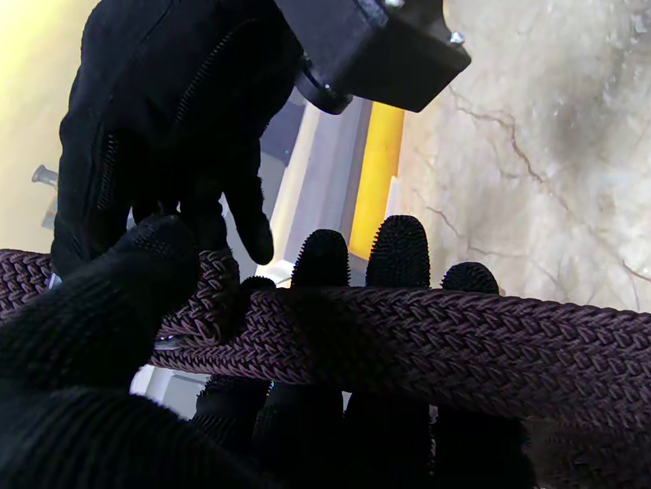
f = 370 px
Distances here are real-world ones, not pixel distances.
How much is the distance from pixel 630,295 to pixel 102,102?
25.8 cm
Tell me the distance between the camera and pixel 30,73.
42.4 cm
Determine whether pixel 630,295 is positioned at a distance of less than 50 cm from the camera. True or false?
True
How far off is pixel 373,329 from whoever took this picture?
9.8 cm
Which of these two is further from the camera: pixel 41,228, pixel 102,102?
Pixel 41,228
